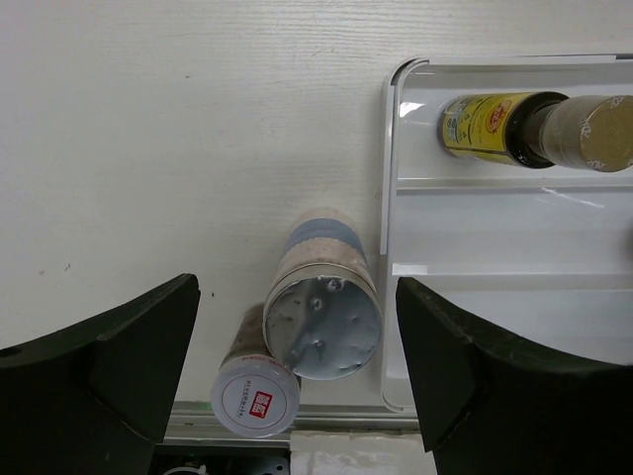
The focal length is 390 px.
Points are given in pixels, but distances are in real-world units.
What is the Euclidean distance between point x=66, y=139 and point x=416, y=82?
Around 10.9 inches.
Determine the distance from point x=106, y=296 to point x=354, y=82.
Around 11.1 inches.
Please report the distance between the lens and point x=416, y=82.
Around 10.9 inches.
Out of point x=73, y=269 and point x=329, y=278, which one is the farther away?
Point x=73, y=269.
distance from camera to point x=66, y=139?
Around 12.2 inches.
So is point x=354, y=82 further from the camera than 16 inches, would you say? Return a boolean.
False
how far between point x=461, y=211 and point x=73, y=269
Around 13.2 inches.
